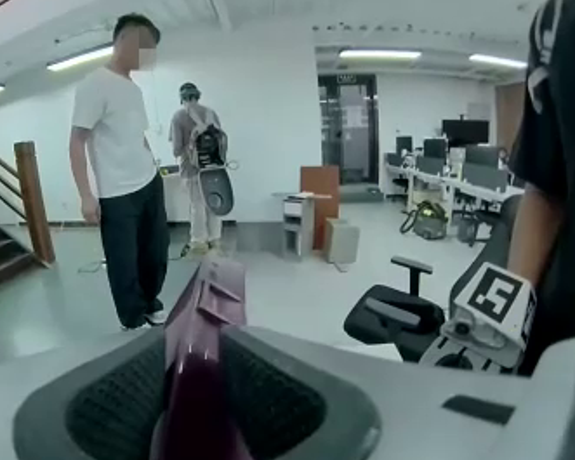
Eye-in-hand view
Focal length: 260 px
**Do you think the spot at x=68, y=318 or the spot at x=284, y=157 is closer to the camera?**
Should be the spot at x=68, y=318.

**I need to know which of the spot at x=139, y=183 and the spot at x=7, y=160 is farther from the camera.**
The spot at x=7, y=160 is the more distant one.

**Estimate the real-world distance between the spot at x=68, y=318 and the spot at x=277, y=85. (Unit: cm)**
Best guess: 308 centimeters.

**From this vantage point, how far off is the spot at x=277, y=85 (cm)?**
The spot at x=277, y=85 sits about 283 centimeters away.

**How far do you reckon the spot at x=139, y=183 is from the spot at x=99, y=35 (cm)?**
Somewhere around 259 centimeters.

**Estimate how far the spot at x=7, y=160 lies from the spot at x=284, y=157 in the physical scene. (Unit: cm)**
Roughly 425 centimeters in a straight line.

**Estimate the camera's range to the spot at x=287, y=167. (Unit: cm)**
About 314 centimeters from the camera.

